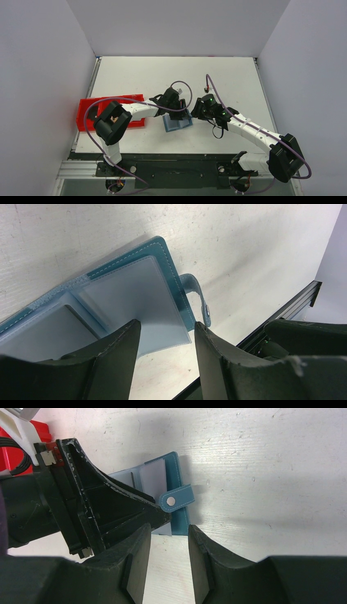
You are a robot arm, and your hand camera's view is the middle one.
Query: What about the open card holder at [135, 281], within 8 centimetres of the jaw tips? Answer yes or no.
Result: Yes
